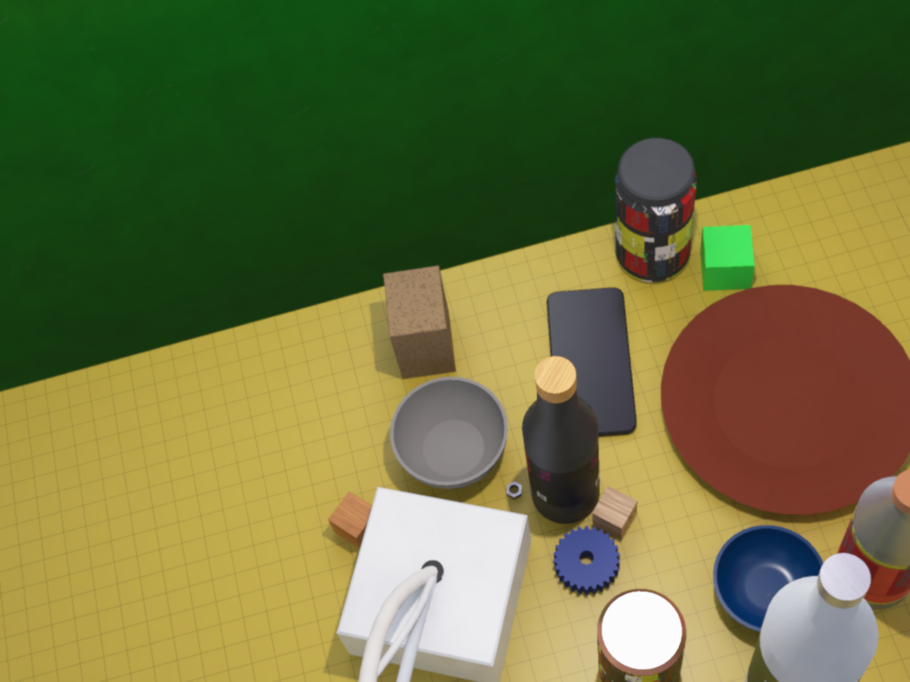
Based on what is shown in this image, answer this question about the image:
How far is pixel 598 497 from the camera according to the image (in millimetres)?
1206

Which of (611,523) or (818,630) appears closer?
(818,630)

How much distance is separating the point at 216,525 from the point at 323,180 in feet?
1.695

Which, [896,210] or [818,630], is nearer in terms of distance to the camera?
[818,630]

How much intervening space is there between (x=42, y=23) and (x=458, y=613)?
0.669 meters

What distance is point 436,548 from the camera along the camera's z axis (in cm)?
113.8

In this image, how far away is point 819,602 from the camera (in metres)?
0.878

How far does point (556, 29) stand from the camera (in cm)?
149.0

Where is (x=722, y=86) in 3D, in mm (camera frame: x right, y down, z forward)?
(316, -302, 1653)

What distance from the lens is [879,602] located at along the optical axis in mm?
1127

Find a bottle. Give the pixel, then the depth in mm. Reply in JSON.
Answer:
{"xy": [561, 446], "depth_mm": 1073}

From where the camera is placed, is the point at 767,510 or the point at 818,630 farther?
the point at 767,510

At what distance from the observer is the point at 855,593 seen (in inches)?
33.44

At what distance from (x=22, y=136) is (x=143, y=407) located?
332 millimetres

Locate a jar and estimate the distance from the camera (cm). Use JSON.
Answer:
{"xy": [654, 210], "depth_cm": 119.9}

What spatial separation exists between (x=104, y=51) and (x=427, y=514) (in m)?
0.564

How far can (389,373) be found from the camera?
4.240 ft

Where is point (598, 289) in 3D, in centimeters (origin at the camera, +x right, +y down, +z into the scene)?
(13.4, -4.8, 130.1)

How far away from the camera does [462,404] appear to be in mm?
1252
